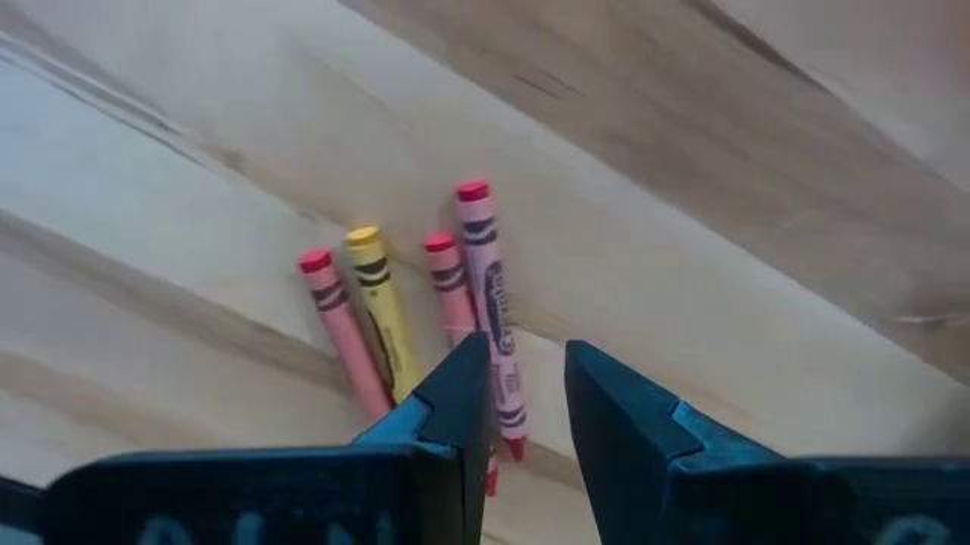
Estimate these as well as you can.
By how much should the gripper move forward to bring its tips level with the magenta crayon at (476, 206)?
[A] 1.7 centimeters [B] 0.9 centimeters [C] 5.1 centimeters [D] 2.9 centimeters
D
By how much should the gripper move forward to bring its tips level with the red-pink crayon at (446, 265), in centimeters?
2.9 centimeters.
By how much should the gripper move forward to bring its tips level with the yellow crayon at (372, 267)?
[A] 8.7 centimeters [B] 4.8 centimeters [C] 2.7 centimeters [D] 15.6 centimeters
C
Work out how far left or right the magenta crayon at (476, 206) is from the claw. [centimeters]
Left: 1.5 centimeters.
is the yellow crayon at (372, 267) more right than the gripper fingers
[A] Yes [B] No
B
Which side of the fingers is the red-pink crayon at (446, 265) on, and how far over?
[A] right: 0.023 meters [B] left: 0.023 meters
B
